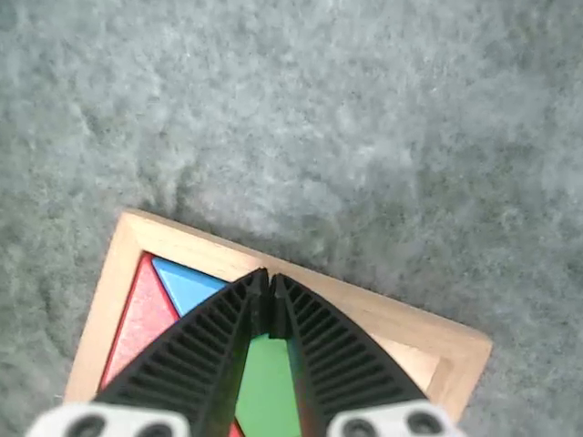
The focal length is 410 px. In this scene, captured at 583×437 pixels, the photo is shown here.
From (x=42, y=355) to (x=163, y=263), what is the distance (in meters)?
0.058

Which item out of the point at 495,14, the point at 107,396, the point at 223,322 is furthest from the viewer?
the point at 495,14

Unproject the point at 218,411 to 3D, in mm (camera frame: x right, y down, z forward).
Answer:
(-17, 39, 84)

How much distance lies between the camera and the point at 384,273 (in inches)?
5.29

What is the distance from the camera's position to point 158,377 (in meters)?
0.084

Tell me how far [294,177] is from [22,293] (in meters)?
0.099

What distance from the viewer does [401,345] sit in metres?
0.137

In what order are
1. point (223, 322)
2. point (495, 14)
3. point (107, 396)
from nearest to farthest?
point (107, 396) → point (223, 322) → point (495, 14)

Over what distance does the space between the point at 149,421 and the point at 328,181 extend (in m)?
0.083

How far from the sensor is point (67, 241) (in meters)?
0.135

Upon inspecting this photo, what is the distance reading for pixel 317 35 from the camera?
12.5 centimetres

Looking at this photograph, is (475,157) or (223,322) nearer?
(223,322)

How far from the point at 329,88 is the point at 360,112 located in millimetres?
12

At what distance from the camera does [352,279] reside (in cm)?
13.5

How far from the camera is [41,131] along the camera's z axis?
0.425 feet

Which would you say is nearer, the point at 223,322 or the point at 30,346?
the point at 223,322

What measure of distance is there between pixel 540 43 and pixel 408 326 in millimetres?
94

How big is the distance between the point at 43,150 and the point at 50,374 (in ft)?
0.249

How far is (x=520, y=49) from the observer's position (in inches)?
4.87

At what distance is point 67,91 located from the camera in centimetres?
12.8

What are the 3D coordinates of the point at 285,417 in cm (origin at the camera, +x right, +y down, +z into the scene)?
(-0.5, 6.3, 13.1)

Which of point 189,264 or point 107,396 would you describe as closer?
point 107,396

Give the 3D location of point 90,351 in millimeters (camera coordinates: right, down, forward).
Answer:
(-66, 42, 130)
